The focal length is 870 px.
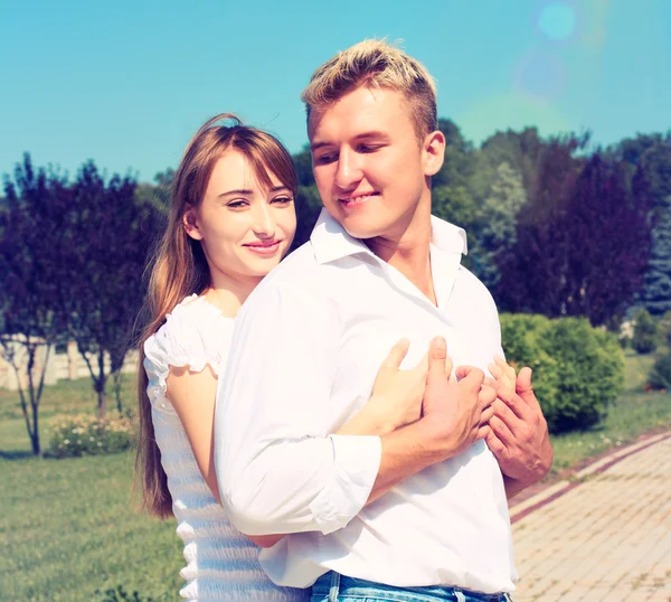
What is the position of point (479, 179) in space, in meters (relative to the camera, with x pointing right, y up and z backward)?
(8.32, 7.02, -50.09)

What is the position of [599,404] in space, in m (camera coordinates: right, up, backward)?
(4.31, -1.69, -14.10)

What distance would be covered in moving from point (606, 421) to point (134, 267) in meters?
9.04

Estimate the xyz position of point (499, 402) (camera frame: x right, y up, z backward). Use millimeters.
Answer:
(383, -237, -2025)

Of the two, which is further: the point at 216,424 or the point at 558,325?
the point at 558,325

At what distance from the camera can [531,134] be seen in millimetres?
53750

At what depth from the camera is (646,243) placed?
2661cm

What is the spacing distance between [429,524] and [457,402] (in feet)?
0.86

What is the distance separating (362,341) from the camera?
6.14ft

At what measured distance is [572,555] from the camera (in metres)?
7.01

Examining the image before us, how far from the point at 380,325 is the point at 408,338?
0.07 meters

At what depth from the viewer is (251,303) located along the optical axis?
71.6 inches

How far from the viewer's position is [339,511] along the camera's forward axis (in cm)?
166

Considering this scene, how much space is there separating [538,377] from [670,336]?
1238 centimetres

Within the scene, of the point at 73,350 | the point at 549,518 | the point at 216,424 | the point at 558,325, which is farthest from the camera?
the point at 73,350

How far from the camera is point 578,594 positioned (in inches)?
237

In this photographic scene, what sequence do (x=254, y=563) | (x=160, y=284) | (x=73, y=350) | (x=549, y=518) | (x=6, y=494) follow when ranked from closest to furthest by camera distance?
(x=254, y=563), (x=160, y=284), (x=549, y=518), (x=6, y=494), (x=73, y=350)

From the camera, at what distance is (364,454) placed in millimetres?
1693

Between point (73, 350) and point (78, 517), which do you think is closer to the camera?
point (78, 517)

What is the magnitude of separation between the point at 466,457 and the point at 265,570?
1.74 feet

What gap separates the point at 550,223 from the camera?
25.0m

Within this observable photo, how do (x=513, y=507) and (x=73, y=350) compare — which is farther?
(x=73, y=350)

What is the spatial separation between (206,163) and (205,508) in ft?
3.08
